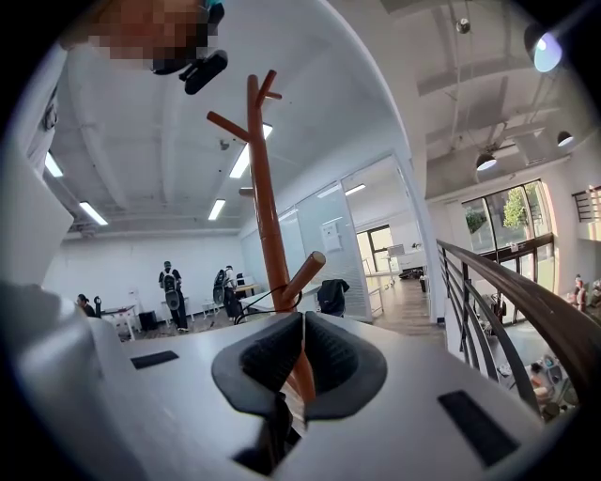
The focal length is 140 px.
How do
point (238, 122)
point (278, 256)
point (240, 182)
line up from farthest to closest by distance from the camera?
point (240, 182), point (238, 122), point (278, 256)

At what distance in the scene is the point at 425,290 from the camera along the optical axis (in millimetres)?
2399

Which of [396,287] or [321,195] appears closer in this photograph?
[321,195]

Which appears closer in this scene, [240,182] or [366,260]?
[240,182]

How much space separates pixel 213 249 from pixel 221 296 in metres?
2.127

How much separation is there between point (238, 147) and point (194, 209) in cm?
309.9

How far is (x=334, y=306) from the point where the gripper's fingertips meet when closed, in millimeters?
1955

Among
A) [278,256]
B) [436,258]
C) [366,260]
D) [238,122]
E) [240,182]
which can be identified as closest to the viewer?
[278,256]

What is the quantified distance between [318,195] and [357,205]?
3.034m

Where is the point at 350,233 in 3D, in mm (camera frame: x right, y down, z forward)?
(782, -125, 2299)

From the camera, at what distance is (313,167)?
2779mm

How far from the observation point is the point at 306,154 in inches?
112.22

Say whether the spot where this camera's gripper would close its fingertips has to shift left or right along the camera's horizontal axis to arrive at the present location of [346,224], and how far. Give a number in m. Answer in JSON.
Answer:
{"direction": "right", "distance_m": 0.737}

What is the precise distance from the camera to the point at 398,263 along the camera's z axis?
4.287m

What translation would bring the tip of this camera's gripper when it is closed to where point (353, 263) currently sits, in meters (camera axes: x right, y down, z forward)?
(0.836, 0.322, 2.177)

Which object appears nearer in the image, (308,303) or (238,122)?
(238,122)

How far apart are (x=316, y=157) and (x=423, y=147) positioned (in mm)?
1949

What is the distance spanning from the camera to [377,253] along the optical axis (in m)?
5.119

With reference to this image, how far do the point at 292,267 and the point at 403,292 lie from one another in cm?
274.0

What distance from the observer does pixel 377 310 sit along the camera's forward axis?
243.2 cm

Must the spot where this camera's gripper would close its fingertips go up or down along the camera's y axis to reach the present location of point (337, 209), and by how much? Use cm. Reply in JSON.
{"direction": "up", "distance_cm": 61.8}

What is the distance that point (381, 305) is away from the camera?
2393 millimetres

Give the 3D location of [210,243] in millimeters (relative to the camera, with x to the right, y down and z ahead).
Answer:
(-3564, 108, 4909)

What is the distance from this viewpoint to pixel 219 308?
4.367 m

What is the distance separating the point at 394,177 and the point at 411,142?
3525 mm

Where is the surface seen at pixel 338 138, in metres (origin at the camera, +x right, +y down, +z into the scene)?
(0.655, -1.931, 2.309)

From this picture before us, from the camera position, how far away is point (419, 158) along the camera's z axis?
1.520 meters
